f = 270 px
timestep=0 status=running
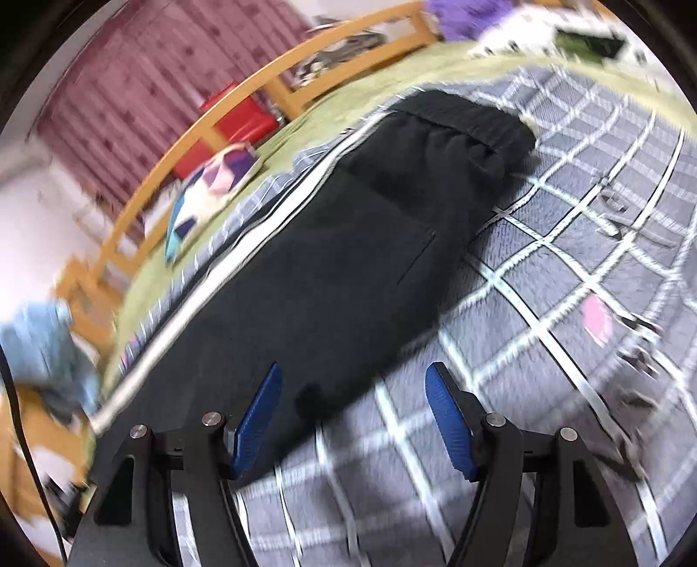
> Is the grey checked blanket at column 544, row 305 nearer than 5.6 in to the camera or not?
yes
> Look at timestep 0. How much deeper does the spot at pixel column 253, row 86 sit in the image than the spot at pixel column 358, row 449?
20.7 in
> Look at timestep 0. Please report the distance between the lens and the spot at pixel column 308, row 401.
5.5 in
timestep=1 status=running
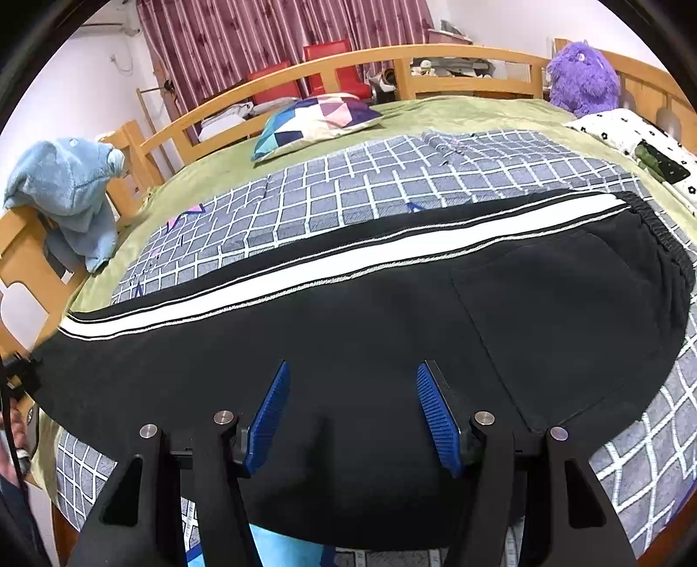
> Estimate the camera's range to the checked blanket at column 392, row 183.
13.8 in
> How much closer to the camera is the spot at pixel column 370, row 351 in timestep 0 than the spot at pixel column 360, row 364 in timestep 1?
1.9 in
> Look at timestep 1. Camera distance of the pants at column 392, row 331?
7.5 in
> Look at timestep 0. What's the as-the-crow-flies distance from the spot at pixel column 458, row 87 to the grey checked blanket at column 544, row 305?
16.0 in
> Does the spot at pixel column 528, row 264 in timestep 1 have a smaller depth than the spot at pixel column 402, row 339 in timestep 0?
no
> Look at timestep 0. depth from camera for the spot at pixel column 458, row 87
12.3 in
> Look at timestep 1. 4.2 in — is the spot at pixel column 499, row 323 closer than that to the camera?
no
